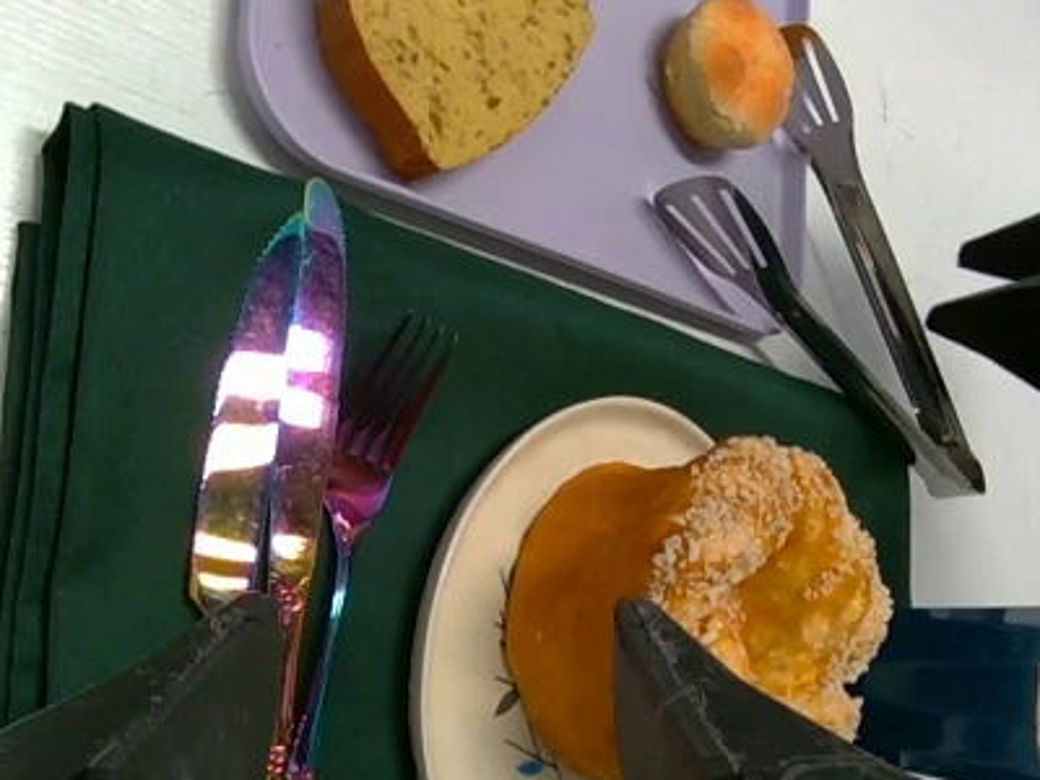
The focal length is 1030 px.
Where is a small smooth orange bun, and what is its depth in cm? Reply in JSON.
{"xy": [726, 66], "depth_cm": 42.5}
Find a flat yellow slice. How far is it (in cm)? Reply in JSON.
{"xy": [448, 3], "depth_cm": 32.9}
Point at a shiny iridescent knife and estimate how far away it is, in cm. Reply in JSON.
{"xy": [263, 432], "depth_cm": 29.3}
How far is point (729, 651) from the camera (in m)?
0.305
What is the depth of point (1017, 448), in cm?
71.6
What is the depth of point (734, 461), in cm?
32.4
